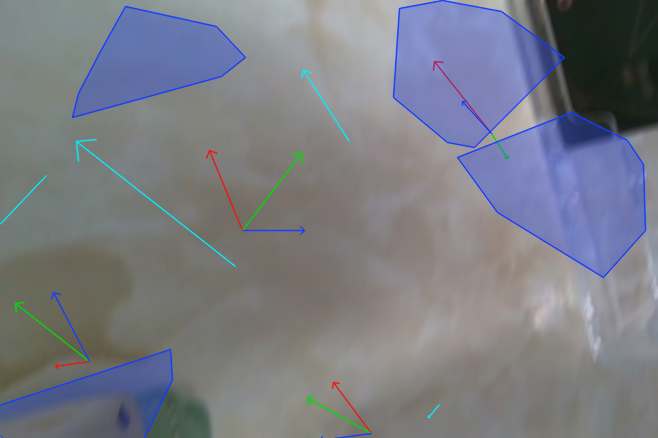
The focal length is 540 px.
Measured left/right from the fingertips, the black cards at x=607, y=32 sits 83 mm right.
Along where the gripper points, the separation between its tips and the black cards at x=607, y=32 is 170 mm.
